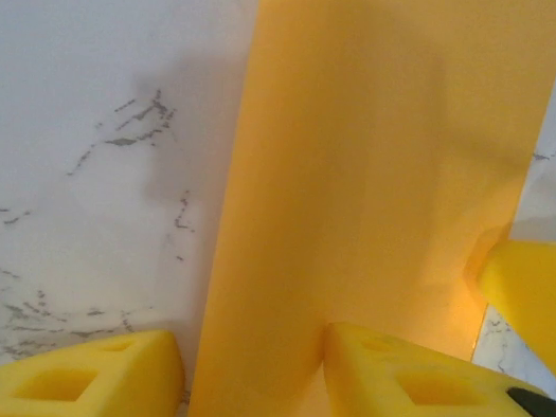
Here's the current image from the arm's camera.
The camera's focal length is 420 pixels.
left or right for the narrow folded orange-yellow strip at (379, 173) right
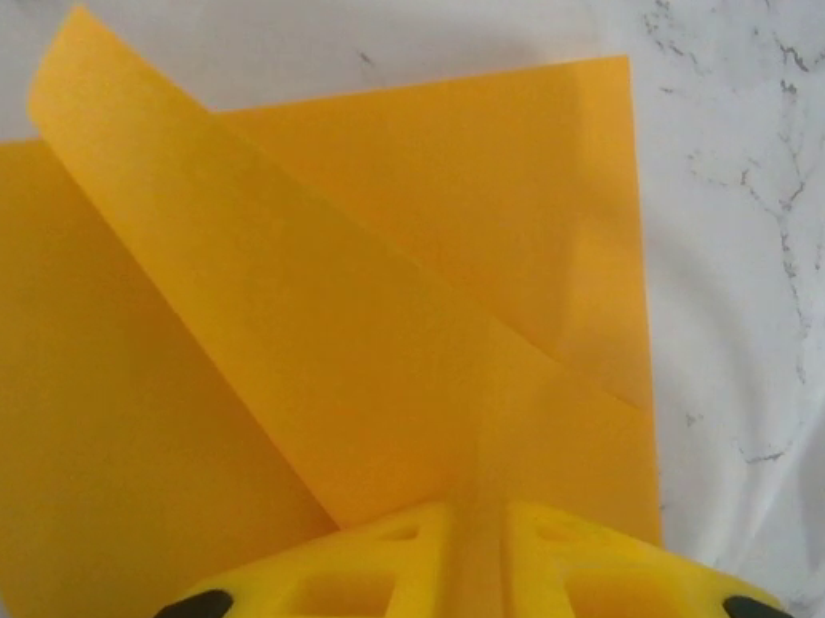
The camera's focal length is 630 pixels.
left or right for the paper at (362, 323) left
